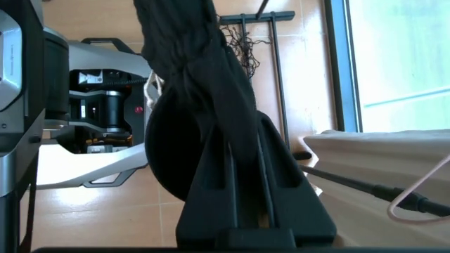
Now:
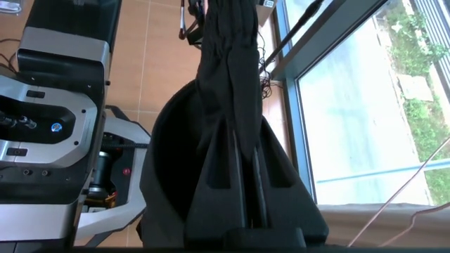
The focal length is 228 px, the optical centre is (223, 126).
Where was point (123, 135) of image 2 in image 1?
[129, 71]
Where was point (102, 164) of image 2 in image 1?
[115, 103]
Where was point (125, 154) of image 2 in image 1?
[134, 91]
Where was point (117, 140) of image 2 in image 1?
[124, 76]
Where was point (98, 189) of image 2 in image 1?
[117, 129]
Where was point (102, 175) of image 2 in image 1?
[117, 115]
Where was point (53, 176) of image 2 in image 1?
out of view
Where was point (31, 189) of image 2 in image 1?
out of view
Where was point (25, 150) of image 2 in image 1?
out of view
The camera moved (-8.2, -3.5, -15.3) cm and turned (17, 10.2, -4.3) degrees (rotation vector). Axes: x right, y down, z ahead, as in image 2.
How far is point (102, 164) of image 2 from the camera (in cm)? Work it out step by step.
Match in image 1: (115, 103)
Lens distortion: small
Without the rotation = (115, 103) rotated by (-17, -10.2, 4.3) degrees = (58, 162)
Shift in x = 58 - 102 = -44 px
Pixels from centre = 58 - 223 = -165 px
Depth = (focal length * move right - pixels from centre * move ahead) / shift = (228 * (-8.2) - (-165) * (-15.3)) / (-44) = (-1869.6 - 2524.5) / (-44) = -4394.1 / (-44) = 99.9 cm
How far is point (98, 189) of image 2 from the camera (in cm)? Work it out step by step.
Match in image 1: (117, 129)
Lens distortion: small
Without the rotation = (117, 129) rotated by (-17, -10.2, 4.3) degrees = (53, 192)
Shift in x = 53 - 98 = -45 px
Pixels from centre = 53 - 223 = -170 px
Depth = (focal length * move right - pixels from centre * move ahead) / shift = (228 * (-8.2) - (-170) * (-15.3)) / (-45) = (-1869.6 - 2601) / (-45) = -4470.6 / (-45) = 99.3 cm
